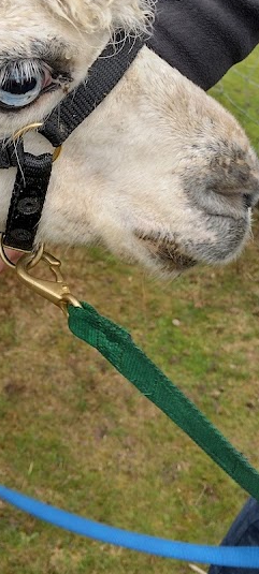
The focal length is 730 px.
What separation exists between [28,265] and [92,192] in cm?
20

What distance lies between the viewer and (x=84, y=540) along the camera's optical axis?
3.07m

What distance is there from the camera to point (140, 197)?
149 cm

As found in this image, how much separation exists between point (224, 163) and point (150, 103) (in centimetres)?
19

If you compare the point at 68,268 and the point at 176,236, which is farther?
the point at 68,268

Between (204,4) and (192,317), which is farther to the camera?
(192,317)

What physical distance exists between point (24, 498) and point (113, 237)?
107 cm

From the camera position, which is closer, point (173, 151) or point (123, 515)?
point (173, 151)

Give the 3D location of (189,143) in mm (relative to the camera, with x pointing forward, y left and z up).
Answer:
(1464, -122, 290)

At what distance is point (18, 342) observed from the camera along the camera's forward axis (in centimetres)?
385

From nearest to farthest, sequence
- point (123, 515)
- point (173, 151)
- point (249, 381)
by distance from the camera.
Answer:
point (173, 151), point (123, 515), point (249, 381)

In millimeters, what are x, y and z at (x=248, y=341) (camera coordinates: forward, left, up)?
(4069, -642, -286)

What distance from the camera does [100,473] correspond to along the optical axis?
10.8ft

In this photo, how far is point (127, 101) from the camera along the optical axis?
4.73 feet

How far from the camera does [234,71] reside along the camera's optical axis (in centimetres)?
694

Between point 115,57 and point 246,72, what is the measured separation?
20.0ft

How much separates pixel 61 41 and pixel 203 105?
1.21 feet

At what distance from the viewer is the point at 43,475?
10.7 ft

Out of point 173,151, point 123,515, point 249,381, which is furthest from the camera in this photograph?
point 249,381

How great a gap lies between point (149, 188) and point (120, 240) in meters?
0.13

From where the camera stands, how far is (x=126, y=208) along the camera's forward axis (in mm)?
1502

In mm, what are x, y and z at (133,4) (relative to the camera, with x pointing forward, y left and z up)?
(1417, -10, 566)

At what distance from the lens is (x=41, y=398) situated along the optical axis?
358 centimetres
